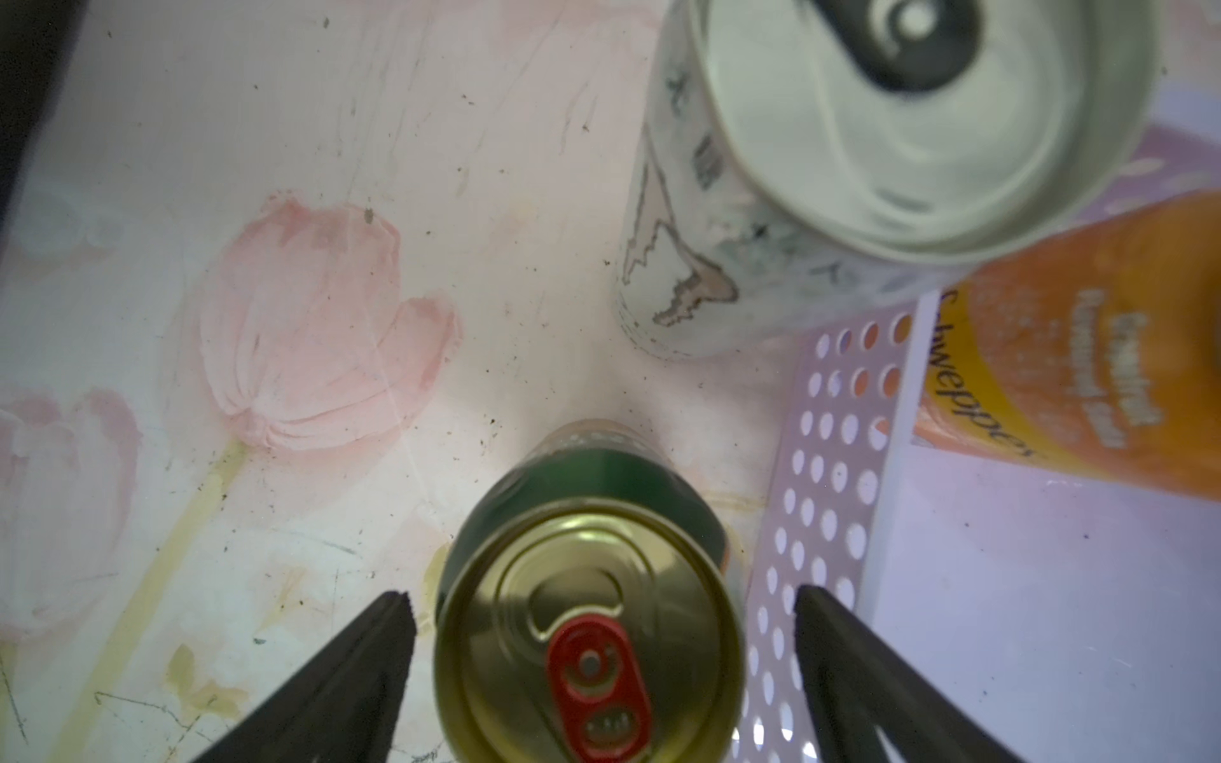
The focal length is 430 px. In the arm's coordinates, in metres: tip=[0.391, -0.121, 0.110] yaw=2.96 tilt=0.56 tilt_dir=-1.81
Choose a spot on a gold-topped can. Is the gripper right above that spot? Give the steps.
Gold-topped can: at (587, 660)
Spot straight below the gripper: (603, 614)
Offset right in the image ≈ -0.003 m
Offset up in the image ≈ 0.001 m
Image right, in the arm's axes = (cos(yaw), sin(yaw)) = (cos(2.96), sin(2.96)) = (-0.984, 0.181)
Image up, in the arm's axes = (-sin(yaw), cos(yaw)) = (-0.181, -0.984)
Move = offset right · image right + offset up · image up = -0.003 · (-0.984, 0.181) + 0.001 · (-0.181, -0.984) = (0.003, -0.002) m
Goal = tip + move = (0.391, -0.121) + (0.003, -0.002) = (0.394, -0.123) m
Distance to move = √(0.003² + (-0.002)²) = 0.004 m
Lined up (within 0.02 m)? 0.004 < 0.02, so yes
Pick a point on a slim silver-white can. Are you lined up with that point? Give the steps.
Slim silver-white can: at (871, 144)
Spot straight below the gripper: (603, 614)
Offset right in the image ≈ 0.029 m
Offset up in the image ≈ 0.070 m
Image right, in the arm's axes = (cos(yaw), sin(yaw)) = (cos(2.96), sin(2.96)) = (-0.984, 0.181)
Image up, in the arm's axes = (-sin(yaw), cos(yaw)) = (-0.181, -0.984)
Move = offset right · image right + offset up · image up = 0.029 · (-0.984, 0.181) + 0.070 · (-0.181, -0.984) = (-0.041, -0.064) m
Goal = tip + move = (0.391, -0.121) + (-0.041, -0.064) = (0.350, -0.185) m
Distance to move = √((-0.041)² + (-0.064)²) = 0.076 m
Lined up (within 0.02 m)? 0.076 ≥ 0.02, so no
